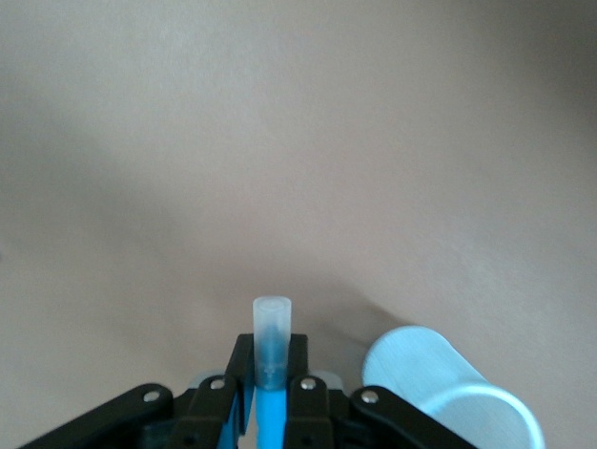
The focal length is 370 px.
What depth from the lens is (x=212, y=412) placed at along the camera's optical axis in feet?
0.342

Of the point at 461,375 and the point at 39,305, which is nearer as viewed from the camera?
the point at 461,375

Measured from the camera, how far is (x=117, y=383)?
292 mm

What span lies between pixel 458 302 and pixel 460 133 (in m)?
0.137

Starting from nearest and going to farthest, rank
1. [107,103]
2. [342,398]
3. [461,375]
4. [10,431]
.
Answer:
[342,398] < [461,375] < [107,103] < [10,431]

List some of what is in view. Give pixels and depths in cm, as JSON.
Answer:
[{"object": "blue marker", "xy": [270, 376], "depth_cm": 14.4}]

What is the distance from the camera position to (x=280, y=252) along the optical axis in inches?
11.40

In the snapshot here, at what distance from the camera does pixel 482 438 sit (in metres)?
0.235

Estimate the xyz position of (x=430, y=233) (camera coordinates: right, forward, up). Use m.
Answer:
(0.106, 0.295, -0.007)

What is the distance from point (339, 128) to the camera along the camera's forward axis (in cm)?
28.2

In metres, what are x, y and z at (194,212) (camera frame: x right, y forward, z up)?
(-0.080, 0.282, 0.009)

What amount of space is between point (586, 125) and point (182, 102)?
1.049 feet

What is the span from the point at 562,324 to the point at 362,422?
294 mm

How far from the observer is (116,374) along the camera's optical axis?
0.956ft

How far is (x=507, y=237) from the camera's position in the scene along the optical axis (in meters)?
0.300

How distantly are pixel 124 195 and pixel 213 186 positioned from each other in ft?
0.219

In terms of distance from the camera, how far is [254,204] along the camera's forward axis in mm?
284

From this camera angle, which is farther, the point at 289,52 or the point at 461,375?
the point at 289,52
